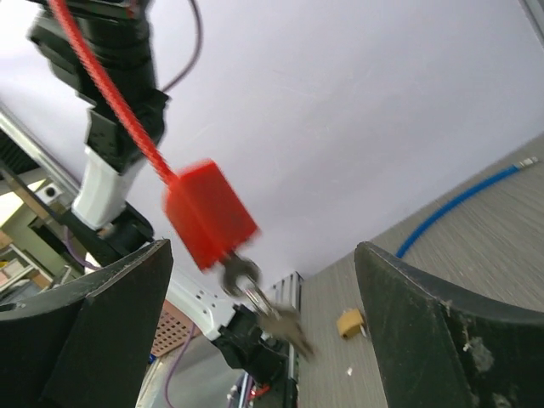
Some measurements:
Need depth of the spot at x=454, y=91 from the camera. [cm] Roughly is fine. 68 cm.
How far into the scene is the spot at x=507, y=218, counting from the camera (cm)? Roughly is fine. 53 cm.
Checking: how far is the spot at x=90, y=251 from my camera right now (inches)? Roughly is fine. 21 in.
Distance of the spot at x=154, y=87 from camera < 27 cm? No.
